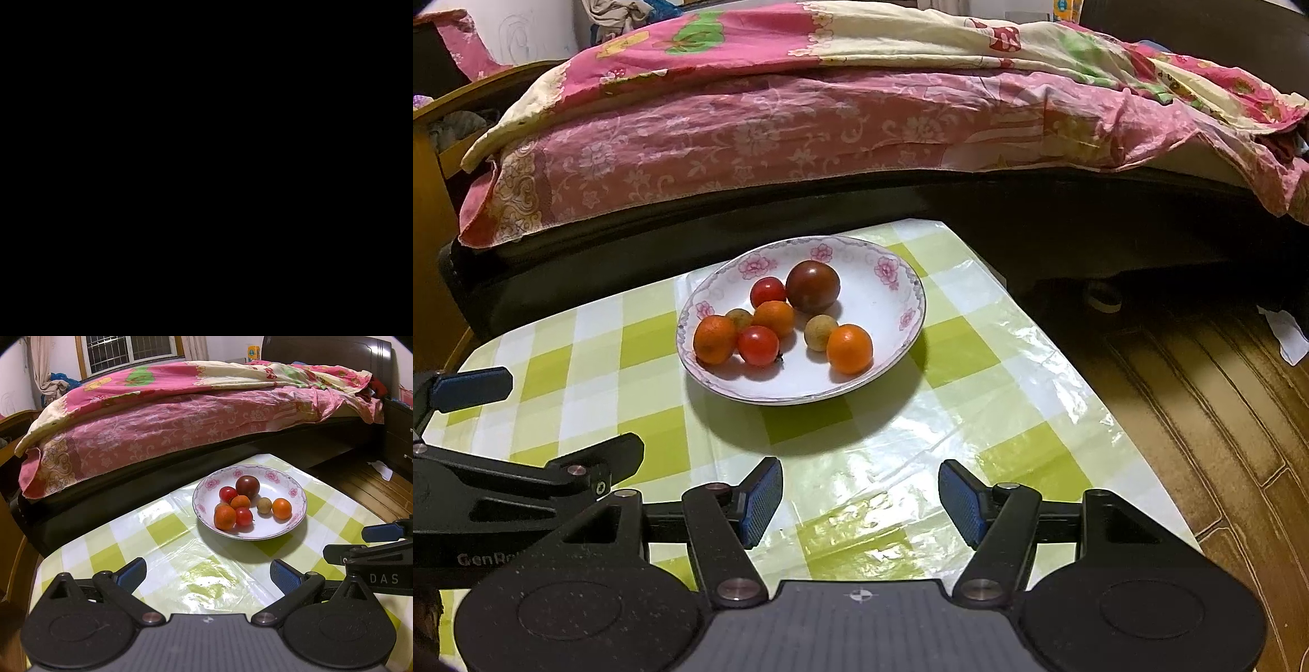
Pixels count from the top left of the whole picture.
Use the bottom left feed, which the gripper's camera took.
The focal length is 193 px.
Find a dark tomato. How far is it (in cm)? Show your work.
Pixel: (247, 485)
Edge pixels: (236, 482), (259, 490)
Apparent size = sqrt((259 - 236)^2 + (490 - 482)^2) = 24 px
Actual size ≈ 4.0 cm
Depth = focal length * actual size / apparent size = 193 * 4.0 / 24 = 32.2 cm
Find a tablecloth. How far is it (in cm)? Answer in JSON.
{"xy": [207, 576], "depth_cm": 23.6}
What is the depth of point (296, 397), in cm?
41.7
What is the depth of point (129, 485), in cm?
33.2
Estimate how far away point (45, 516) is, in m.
0.274
